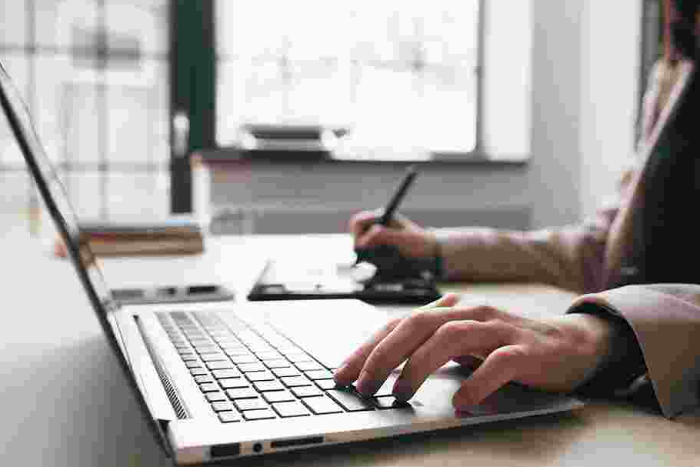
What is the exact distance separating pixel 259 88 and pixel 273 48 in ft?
0.54

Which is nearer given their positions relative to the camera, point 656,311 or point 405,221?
point 656,311

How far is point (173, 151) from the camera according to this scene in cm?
271

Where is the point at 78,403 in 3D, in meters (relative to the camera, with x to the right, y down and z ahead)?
(-0.17, 0.11, 0.46)

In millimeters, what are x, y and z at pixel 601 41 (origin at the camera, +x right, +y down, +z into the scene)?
(988, -751, 2834)

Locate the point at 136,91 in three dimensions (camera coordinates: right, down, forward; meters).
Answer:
(-0.81, -0.54, 2.74)

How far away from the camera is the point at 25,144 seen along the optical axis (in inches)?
13.8

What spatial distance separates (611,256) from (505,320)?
2.30 ft

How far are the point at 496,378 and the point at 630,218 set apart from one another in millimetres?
771

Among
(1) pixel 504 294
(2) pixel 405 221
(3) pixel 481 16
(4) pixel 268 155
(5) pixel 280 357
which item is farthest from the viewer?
(3) pixel 481 16

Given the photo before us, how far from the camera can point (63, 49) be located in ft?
8.85

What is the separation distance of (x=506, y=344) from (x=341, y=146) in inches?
95.3

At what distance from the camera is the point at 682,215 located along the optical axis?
106 centimetres

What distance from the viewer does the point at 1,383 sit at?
502mm

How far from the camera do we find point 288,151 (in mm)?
2570

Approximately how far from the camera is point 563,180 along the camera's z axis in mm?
2974

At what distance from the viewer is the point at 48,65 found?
8.86 feet

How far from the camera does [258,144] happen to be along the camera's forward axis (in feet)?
8.41

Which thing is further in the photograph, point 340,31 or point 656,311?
point 340,31

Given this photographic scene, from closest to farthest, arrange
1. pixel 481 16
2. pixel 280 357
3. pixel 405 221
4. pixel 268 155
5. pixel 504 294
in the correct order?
pixel 280 357, pixel 504 294, pixel 405 221, pixel 268 155, pixel 481 16

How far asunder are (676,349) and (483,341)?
141 millimetres

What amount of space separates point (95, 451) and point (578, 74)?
2.91 meters
